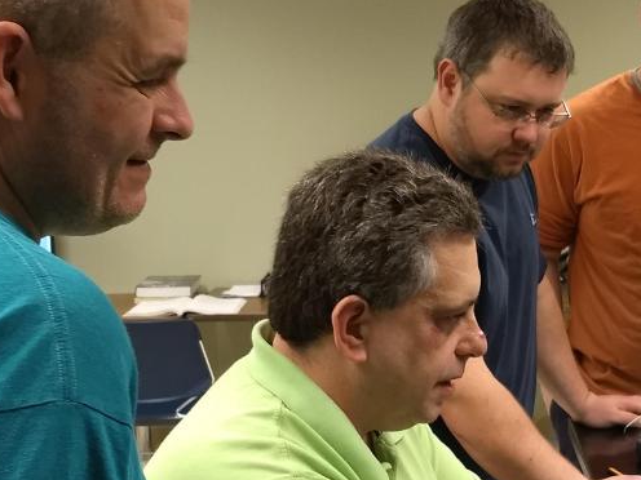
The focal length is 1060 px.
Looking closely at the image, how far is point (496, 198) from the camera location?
1848 millimetres

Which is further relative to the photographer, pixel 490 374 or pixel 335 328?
pixel 490 374

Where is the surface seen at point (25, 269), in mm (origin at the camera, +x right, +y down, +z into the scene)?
(-156, 15, 584)

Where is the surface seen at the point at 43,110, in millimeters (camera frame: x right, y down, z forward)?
(-163, -77, 648)

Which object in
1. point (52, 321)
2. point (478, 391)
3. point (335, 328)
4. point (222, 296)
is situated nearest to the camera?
point (52, 321)

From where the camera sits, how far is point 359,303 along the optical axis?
111cm

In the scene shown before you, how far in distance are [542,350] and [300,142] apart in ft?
7.85

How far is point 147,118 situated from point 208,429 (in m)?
0.48

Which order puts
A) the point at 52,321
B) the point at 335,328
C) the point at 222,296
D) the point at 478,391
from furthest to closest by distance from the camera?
the point at 222,296
the point at 478,391
the point at 335,328
the point at 52,321

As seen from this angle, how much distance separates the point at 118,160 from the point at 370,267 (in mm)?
458

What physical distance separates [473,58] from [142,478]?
1198mm

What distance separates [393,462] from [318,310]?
0.86 feet

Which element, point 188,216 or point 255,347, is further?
point 188,216

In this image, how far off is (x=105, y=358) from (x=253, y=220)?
3929 millimetres

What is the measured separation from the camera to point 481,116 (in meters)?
1.71

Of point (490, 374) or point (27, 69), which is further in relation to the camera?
point (490, 374)

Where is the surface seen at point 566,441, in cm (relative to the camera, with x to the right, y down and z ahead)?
(51, 42, 218)

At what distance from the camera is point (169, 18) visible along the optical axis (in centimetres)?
67

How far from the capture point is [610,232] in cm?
230

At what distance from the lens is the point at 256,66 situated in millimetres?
4386

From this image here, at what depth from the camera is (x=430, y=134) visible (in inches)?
70.9

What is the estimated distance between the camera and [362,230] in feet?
3.65

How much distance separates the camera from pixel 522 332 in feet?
6.11
